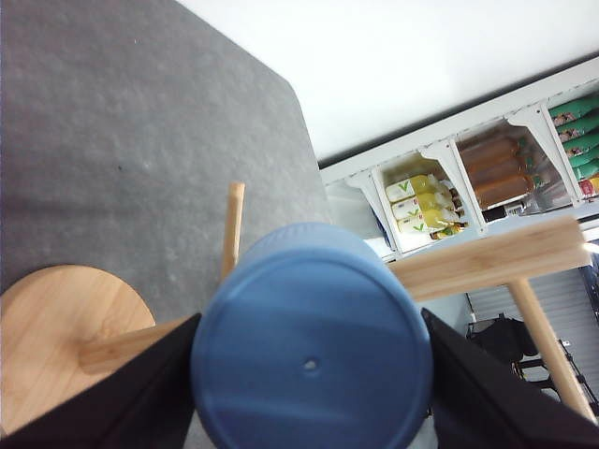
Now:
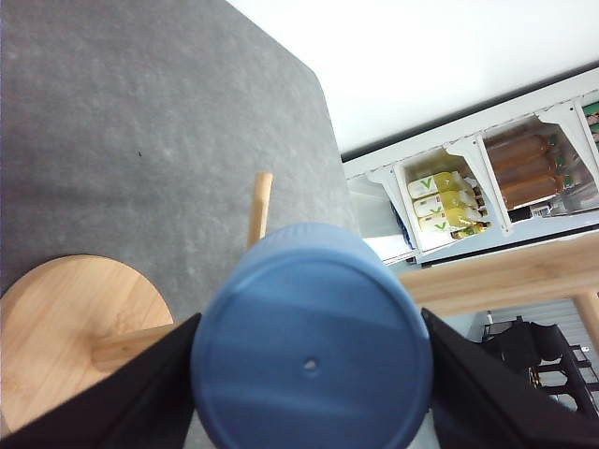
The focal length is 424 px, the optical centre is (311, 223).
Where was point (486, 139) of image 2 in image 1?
[458, 143]
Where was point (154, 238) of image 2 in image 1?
[136, 248]
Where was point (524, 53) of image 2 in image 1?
[490, 60]
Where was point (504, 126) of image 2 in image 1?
[476, 130]
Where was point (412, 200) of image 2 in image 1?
[390, 203]
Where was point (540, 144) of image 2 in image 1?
[510, 146]
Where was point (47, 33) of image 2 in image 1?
[28, 56]
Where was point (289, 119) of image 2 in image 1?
[265, 129]
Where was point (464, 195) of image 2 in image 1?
[440, 197]
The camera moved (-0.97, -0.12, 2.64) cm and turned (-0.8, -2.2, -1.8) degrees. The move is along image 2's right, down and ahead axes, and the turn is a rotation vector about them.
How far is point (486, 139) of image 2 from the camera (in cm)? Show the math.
In image 1: (458, 143)
Lens distortion: small
Corrected for the turn = (458, 143) rotated by (0.8, 2.2, 1.8) degrees = (480, 141)
Disparity in x = 480 - 486 = -6 px, too small to triangulate
Depth ~ 164.7 cm
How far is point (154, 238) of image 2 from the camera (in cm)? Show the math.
In image 1: (136, 248)
Lens distortion: small
Corrected for the turn = (136, 248) rotated by (0.8, 2.2, 1.8) degrees = (154, 237)
Disparity in y = 237 - 238 = -1 px, too small to triangulate
Depth ~ 39.9 cm
